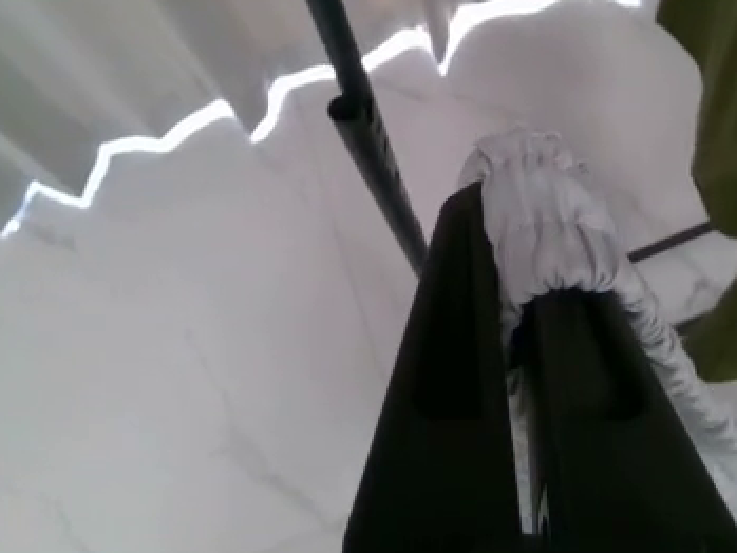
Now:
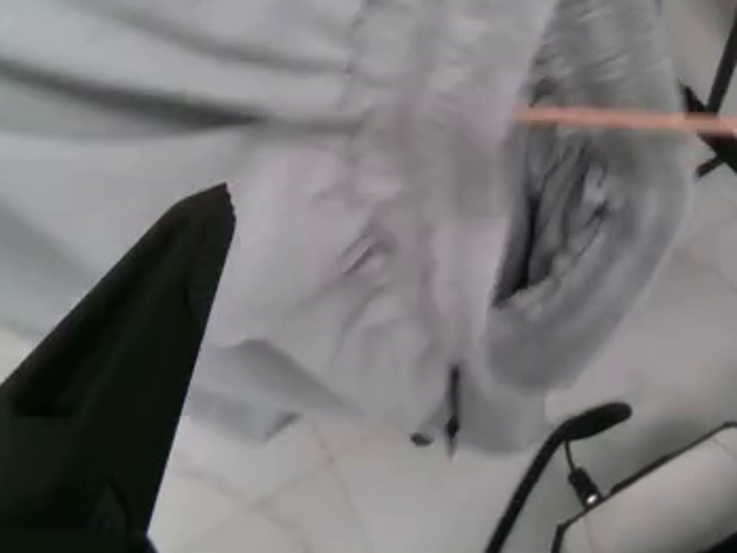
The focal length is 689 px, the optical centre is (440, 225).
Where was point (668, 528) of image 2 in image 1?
out of view
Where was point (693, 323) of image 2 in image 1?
out of view
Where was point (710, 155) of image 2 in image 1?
out of view
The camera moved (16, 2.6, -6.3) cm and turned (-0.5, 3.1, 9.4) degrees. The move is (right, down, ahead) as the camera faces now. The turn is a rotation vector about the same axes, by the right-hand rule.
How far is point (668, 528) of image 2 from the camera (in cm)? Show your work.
Same point in image 1: out of view, so can't triangulate
Depth ≈ 79.0 cm
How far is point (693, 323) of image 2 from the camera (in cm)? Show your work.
Same point in image 1: out of view, so can't triangulate
Depth ≈ 112.7 cm
